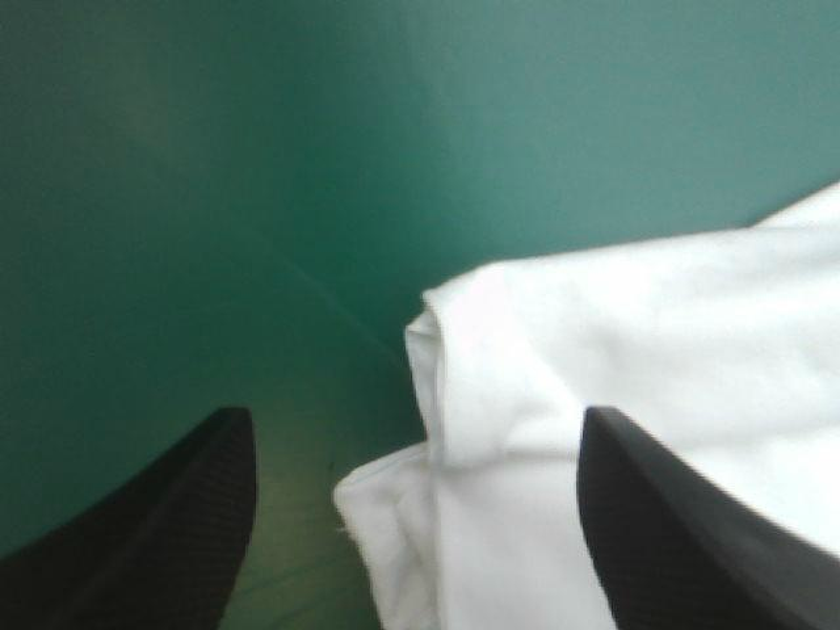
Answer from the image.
Moving straight along its axis, the tool tip reaches the level of the T-shirt near [656, 330] after 4.7 centimeters.
Centering the claw on the T-shirt near [656, 330] means moving it 6.0 centimeters to the right and 0.3 centimeters up.
